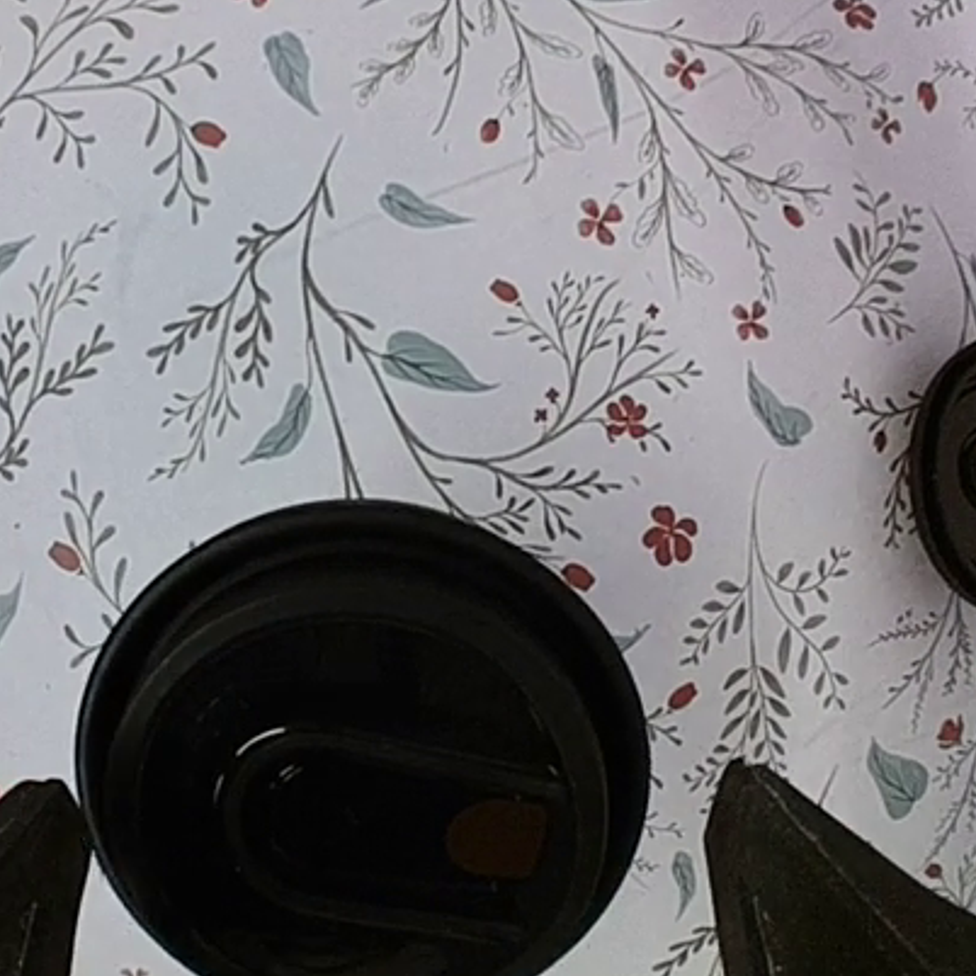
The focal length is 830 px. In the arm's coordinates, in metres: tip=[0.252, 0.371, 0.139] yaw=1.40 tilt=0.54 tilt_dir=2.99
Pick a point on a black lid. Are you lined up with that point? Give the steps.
Black lid: at (362, 756)
Where the gripper would land: (391, 790)
Error right in the picture ≈ -0.003 m
Error up in the picture ≈ 0.007 m
Picture right, in the arm's axes = (cos(yaw), sin(yaw)) = (cos(1.40), sin(1.40)) = (0.170, 0.985)
Picture up, in the arm's axes = (-sin(yaw), cos(yaw)) = (-0.985, 0.170)
Move = error right × picture right + error up × picture up = -0.003 × (0.170, 0.985) + 0.007 × (-0.985, 0.170) = (-0.007, -0.002) m
Target = tip + move = (0.252, 0.371) + (-0.007, -0.002) = (0.245, 0.369) m
Length of the move = √((-0.007)² + (-0.002)²) = 0.007 m
Lined up (within 0.02 m)? 0.007 < 0.02, so yes
